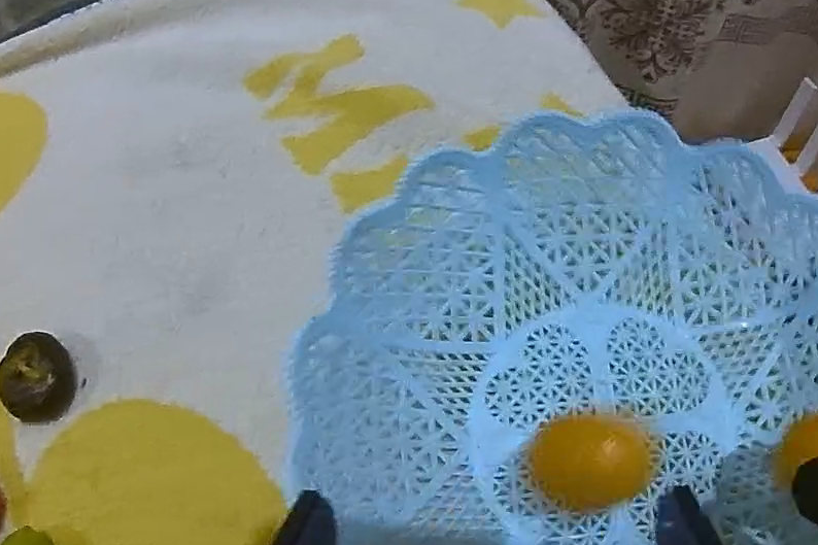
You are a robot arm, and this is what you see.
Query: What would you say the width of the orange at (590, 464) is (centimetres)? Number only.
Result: 4.3
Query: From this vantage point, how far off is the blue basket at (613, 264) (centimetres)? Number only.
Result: 26.2
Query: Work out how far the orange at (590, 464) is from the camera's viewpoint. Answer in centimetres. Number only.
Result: 20.4
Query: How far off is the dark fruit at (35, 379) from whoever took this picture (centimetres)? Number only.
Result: 20.9
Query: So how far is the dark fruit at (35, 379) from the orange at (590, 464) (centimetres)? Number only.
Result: 22.1
